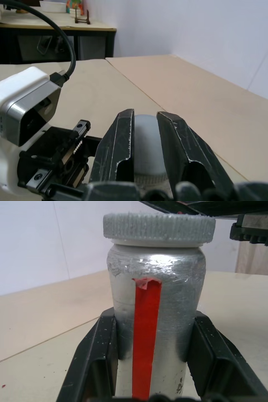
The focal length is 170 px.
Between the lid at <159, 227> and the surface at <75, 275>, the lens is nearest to the lid at <159, 227>.
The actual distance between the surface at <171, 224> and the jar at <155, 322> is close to 4 cm.
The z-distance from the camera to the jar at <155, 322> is 6 cm.
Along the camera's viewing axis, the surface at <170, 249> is 6 cm out.
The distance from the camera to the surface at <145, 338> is 7 cm.
